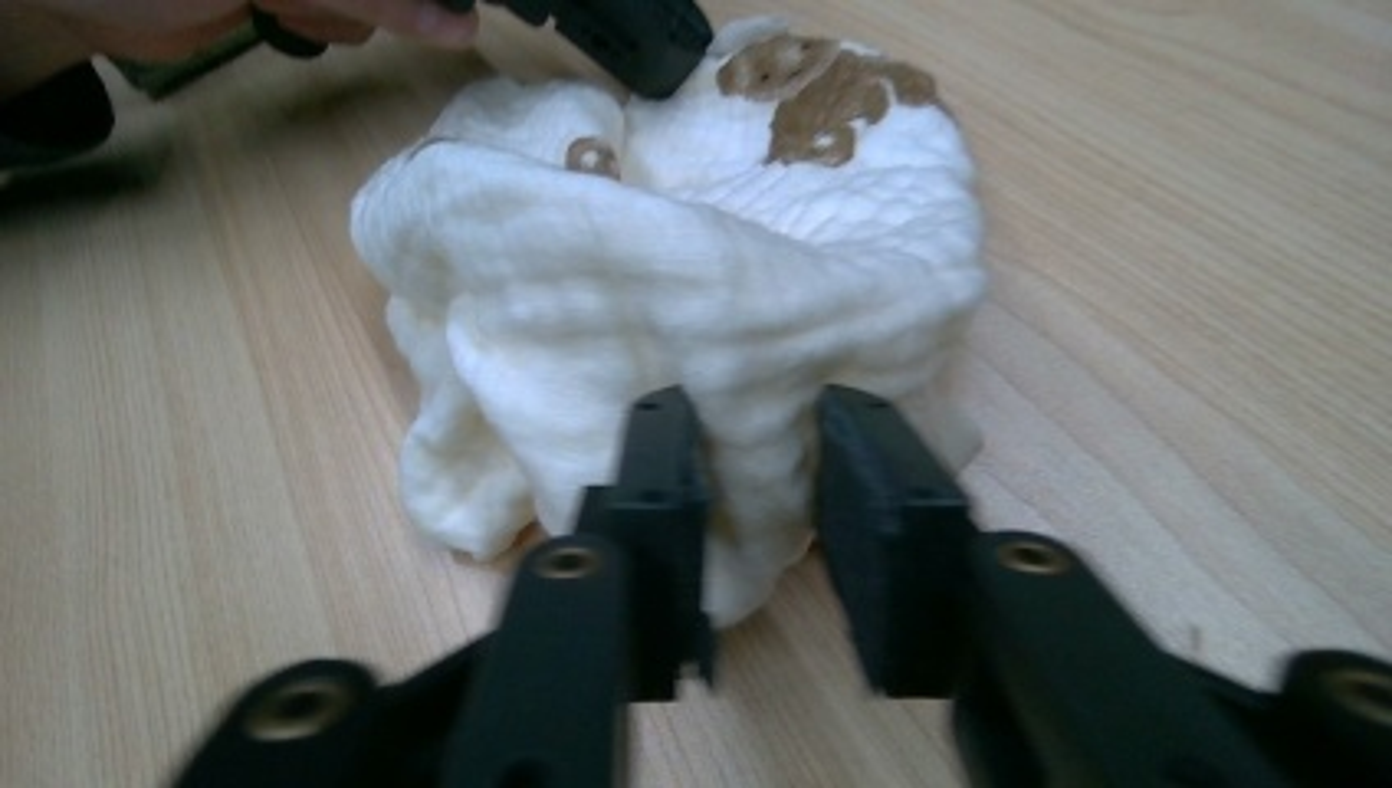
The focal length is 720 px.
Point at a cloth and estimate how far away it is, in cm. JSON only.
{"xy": [714, 238], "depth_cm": 9.8}
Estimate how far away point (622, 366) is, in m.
0.108
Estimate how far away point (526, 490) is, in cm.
14.0
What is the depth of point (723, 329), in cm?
9.6
